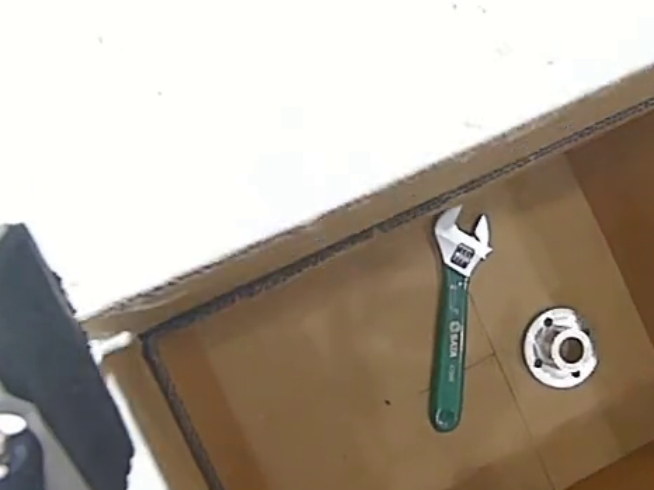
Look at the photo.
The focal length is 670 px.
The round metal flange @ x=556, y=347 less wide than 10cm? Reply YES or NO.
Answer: YES
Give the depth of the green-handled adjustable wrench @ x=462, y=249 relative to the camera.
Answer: 46.9cm
